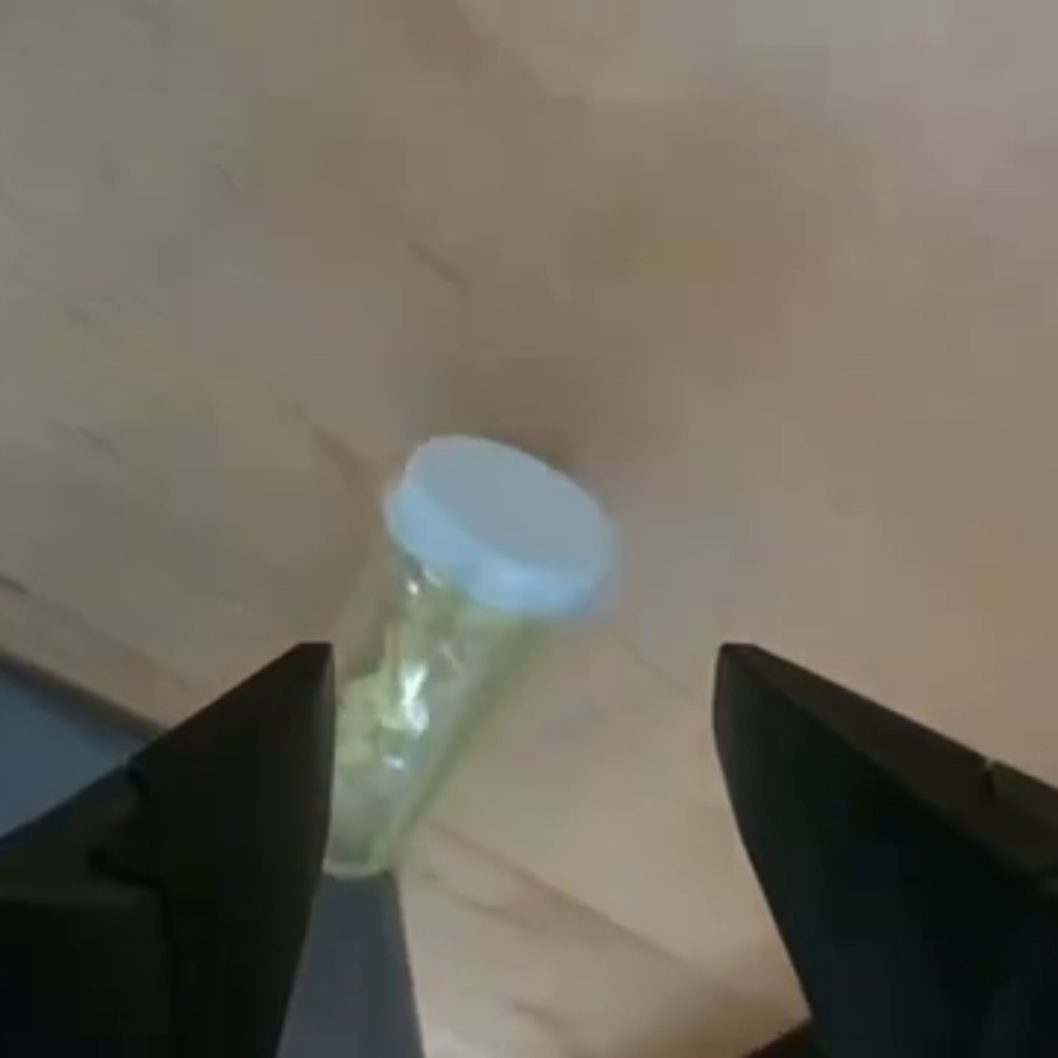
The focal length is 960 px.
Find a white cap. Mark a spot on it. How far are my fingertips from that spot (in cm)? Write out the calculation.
Where the fingertips would meet: pixel (541, 686), depth ~ 10.9 cm
White cap: pixel (495, 518), depth ~ 12.3 cm
Forward = object depth - fingertip depth = 12.3 - 10.9 = 1.4 cm
Right of the fingertips ~ -0.5 cm
Down from the fingertips ~ -1.9 cm
Total distance = sqrt(forward**2 + right**2 + down**2) = sqrt(1.4**2 + (-0.5)**2 + (-1.9)**2) = 2.4 cm
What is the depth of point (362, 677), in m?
0.141
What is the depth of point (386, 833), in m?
0.159
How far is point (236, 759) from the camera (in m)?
0.075
